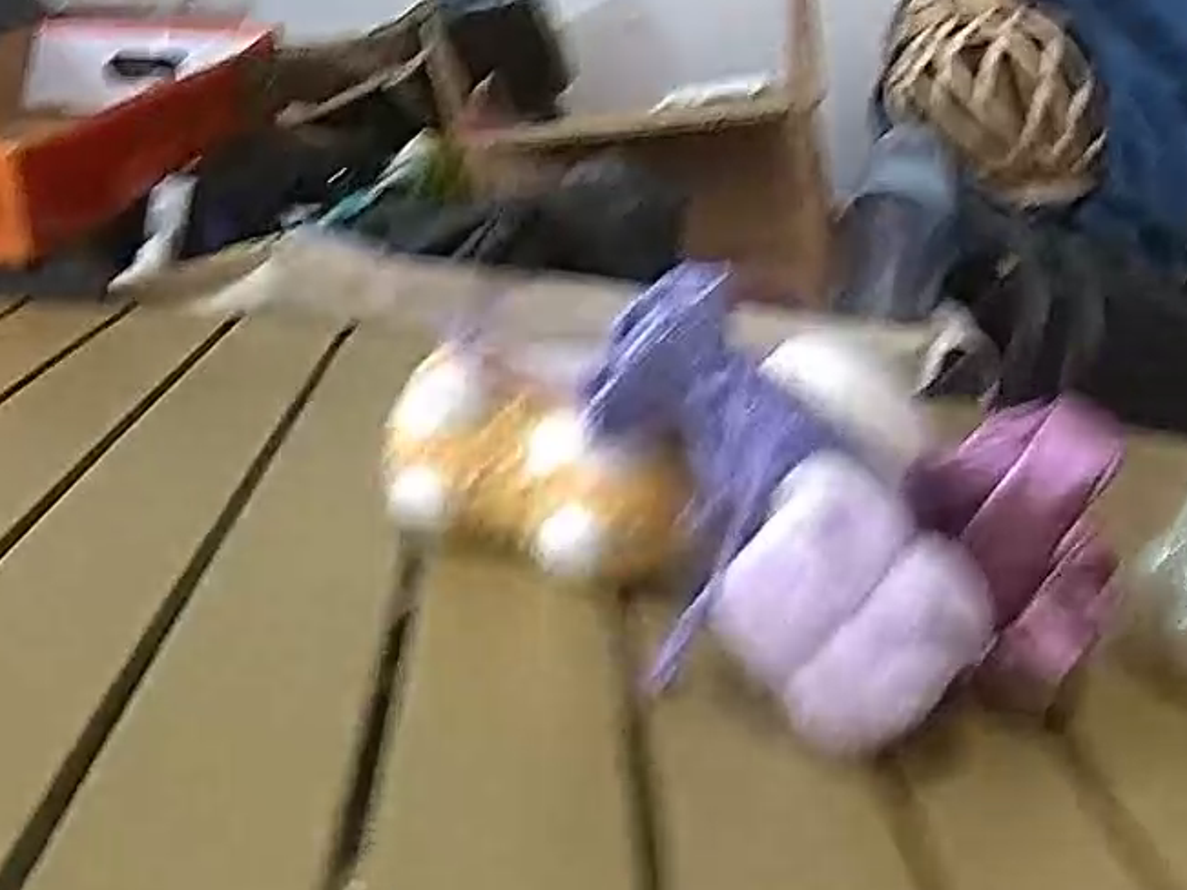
Q: 7 cm: is the plush toy located at x=493, y=455 wider than that? Format: JSON
A: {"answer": false}
Q: Actual length of the plush toy located at x=493, y=455, please. Use centimetres. Format: JSON
A: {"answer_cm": 9.3}
